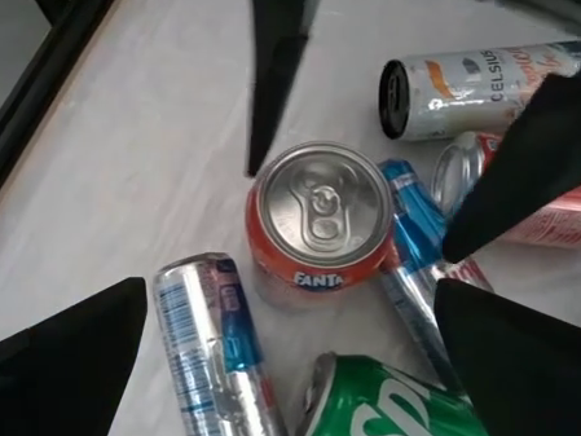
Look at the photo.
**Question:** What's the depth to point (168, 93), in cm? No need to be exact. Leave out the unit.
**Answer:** 32

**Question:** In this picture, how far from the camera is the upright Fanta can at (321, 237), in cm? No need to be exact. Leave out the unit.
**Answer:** 16

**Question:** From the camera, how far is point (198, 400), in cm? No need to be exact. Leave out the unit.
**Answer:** 21

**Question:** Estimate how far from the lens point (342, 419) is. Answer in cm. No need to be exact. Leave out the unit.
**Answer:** 20

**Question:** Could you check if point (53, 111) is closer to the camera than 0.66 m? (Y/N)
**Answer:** Y.

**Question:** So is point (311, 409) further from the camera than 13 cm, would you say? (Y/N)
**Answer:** Y.

